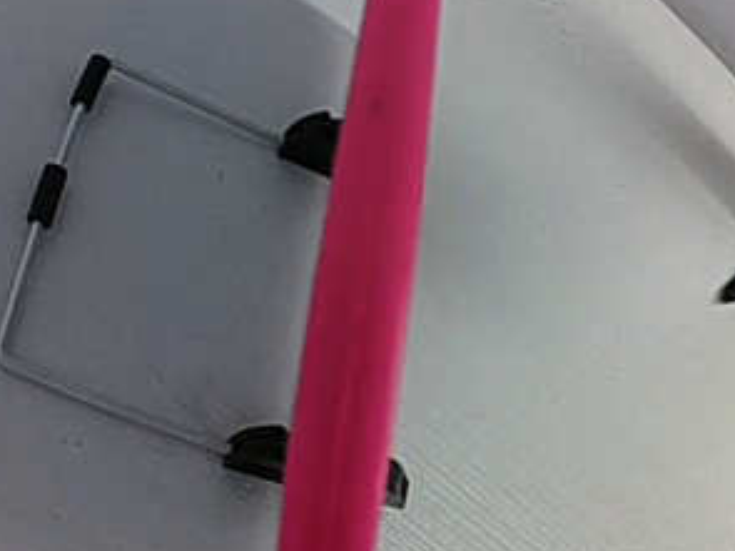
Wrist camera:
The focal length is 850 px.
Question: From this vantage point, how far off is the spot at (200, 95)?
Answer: 39.7 centimetres

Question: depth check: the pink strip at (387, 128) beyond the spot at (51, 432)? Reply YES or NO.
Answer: NO

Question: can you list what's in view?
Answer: a pink strip, a bent metal wire frame, some black fittings

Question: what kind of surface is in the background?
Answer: plain grey and off-white surfaces

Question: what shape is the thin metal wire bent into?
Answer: it's bent into a squared-off u, like three sides of a rectangle.

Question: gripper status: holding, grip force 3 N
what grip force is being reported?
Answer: 3 N

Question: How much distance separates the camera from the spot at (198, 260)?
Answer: 35.9 centimetres

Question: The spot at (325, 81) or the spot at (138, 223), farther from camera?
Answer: the spot at (325, 81)

